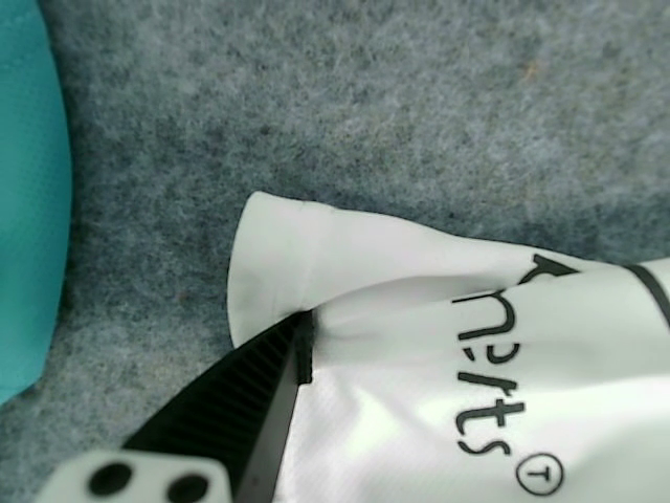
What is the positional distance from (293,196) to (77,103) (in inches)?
2.07

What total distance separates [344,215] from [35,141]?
0.07 metres

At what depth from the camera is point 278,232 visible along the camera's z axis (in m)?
0.12

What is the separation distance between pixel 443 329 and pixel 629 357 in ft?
0.14

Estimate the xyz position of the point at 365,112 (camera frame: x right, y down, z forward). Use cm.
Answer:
(0.7, -3.1, 10.7)

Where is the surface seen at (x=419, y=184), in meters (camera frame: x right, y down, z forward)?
(0.020, -0.016, 0.111)

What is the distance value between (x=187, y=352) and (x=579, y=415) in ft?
0.32

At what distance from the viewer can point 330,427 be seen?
0.12 m

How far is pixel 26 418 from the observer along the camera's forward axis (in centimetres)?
13.2

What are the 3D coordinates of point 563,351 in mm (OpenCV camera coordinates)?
(54, 24, 112)

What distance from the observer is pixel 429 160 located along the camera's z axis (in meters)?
0.11

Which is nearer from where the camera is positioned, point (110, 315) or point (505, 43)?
point (505, 43)

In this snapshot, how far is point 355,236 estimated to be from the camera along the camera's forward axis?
0.377 feet

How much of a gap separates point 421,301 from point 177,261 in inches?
2.41

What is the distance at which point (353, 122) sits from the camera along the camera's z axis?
0.353 ft

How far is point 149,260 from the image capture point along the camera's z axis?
11.8cm

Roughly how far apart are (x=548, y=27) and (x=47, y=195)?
0.11m

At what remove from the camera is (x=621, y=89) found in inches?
4.11

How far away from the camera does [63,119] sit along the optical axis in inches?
4.06

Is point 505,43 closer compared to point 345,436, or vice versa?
point 505,43
